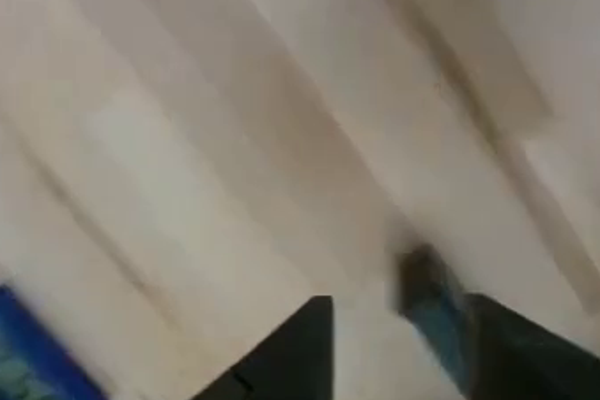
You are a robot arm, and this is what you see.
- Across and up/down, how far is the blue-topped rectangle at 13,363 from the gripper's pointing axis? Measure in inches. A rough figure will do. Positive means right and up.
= (-6, -3)
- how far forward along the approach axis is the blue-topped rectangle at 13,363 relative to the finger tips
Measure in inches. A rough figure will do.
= 4
